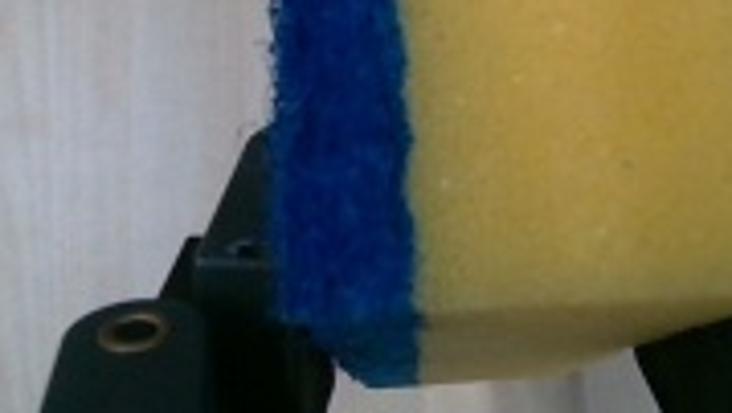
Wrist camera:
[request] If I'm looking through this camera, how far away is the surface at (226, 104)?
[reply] Roughly 0.239 meters.
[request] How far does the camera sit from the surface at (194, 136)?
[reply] Roughly 0.237 meters.
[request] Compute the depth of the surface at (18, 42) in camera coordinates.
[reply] Roughly 0.248 meters.
